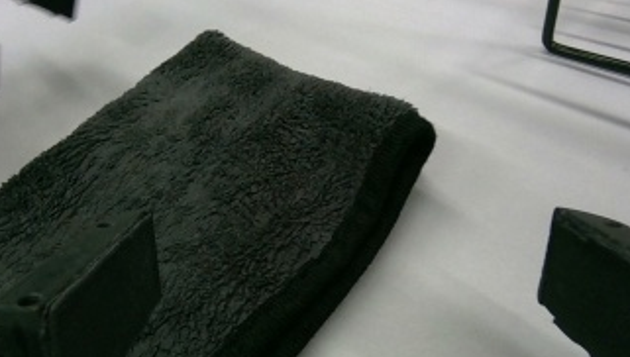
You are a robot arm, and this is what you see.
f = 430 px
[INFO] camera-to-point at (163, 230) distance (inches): 5.7
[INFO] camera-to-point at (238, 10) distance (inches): 10.6
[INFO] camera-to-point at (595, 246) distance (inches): 3.0
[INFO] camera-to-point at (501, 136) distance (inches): 6.4
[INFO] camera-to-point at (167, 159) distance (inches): 6.6
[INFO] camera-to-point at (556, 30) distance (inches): 7.6
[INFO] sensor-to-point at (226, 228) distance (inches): 5.6
